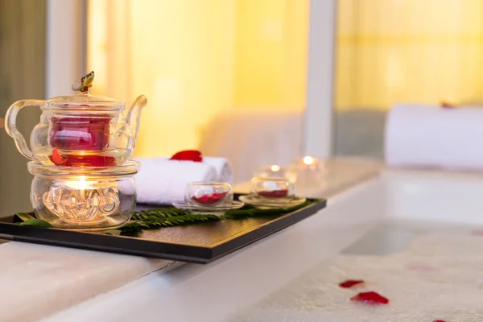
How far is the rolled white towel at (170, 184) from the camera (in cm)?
183.2
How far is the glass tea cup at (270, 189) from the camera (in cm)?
182.7
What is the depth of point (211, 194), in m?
1.70
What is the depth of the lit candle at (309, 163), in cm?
254.4
